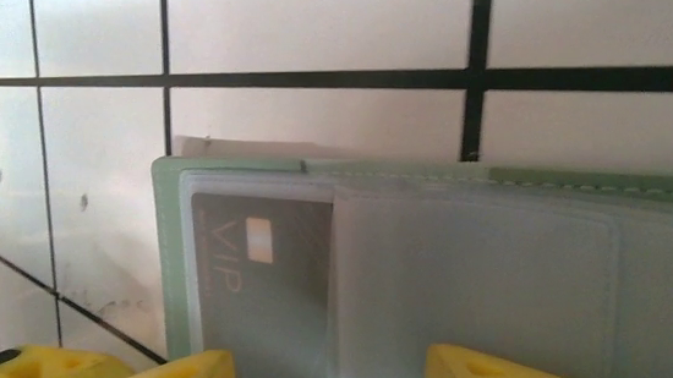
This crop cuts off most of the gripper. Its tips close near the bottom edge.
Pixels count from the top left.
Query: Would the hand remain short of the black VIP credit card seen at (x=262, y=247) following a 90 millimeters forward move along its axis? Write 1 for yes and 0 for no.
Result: 0
